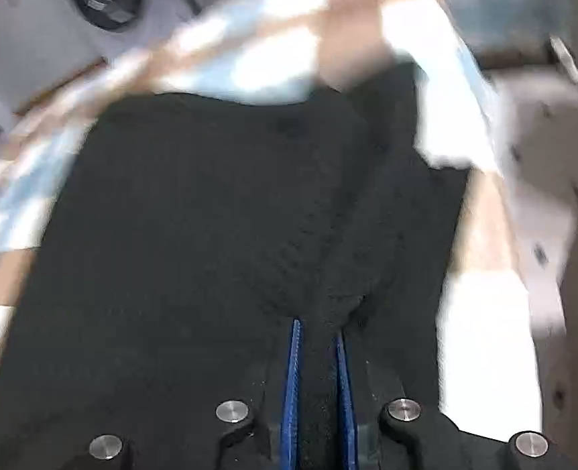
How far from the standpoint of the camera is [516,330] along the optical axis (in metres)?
0.13

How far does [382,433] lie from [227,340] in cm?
10.3

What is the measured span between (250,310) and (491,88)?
94.0cm

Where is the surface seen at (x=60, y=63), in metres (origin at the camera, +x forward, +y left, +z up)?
(2.131, 1.444, 1.053)

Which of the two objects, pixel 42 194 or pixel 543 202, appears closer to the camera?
pixel 42 194

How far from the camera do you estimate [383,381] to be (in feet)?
0.29

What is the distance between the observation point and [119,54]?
2.00m

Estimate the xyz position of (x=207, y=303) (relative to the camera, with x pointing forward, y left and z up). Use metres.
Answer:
(0.182, 0.037, -0.031)

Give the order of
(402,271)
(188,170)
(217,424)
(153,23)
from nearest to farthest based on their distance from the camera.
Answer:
1. (217,424)
2. (402,271)
3. (188,170)
4. (153,23)

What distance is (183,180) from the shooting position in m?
0.23

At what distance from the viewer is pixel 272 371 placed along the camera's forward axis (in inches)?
3.64

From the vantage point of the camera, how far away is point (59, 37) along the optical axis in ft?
6.44

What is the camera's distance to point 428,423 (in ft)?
0.23

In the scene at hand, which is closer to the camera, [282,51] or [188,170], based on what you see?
[188,170]

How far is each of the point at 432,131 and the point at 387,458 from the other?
0.19m

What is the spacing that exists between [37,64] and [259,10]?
8.166ft

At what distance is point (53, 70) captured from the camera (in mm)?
2182

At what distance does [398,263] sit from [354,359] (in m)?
0.07

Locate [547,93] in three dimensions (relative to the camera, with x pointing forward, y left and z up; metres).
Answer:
(0.793, -0.604, 0.333)

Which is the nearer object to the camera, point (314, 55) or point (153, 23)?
point (314, 55)

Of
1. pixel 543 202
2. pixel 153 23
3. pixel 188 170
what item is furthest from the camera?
pixel 153 23

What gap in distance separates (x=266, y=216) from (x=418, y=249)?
0.07 meters

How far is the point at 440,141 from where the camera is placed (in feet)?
0.68
